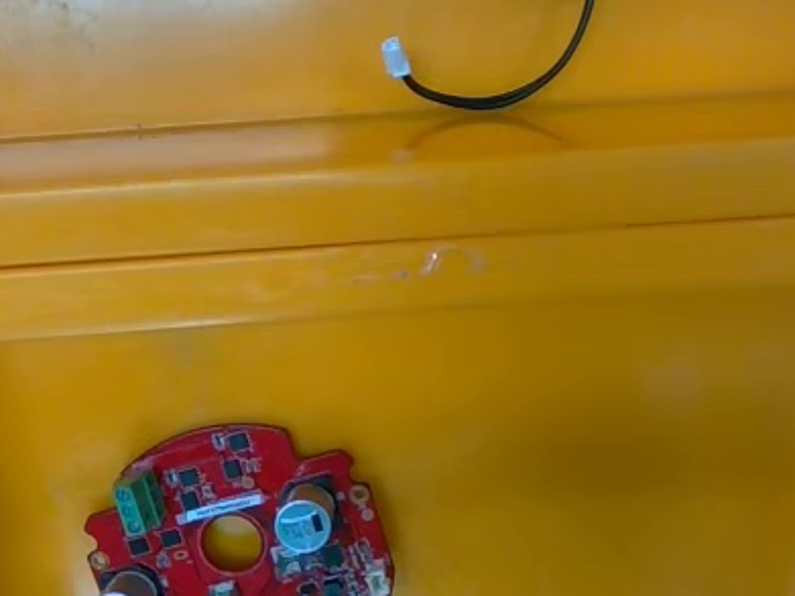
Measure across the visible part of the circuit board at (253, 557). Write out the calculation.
Actual span ≈ 7.4 cm
Edges: (150, 592), (376, 517)
Span in the image = sqrt((376 - 150)^2 + (592 - 517)^2) = 238 px
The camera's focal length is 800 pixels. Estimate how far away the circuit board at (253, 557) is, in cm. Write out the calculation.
Depth = focal length * actual span / span in the image = 800 * 7.4 / 238 = 24.9 cm
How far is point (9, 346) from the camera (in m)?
0.230
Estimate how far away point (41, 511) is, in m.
0.249
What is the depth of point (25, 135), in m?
0.211
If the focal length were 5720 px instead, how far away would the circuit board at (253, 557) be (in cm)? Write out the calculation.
Depth = focal length * actual span / span in the image = 5720 * 7.4 / 238 = 177.8 cm
